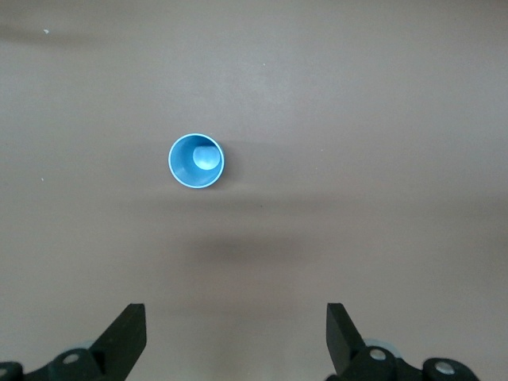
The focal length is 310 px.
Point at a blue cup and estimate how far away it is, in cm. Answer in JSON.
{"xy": [196, 156], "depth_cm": 53.6}
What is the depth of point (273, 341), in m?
0.621
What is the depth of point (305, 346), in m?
0.625
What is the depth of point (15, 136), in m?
0.529
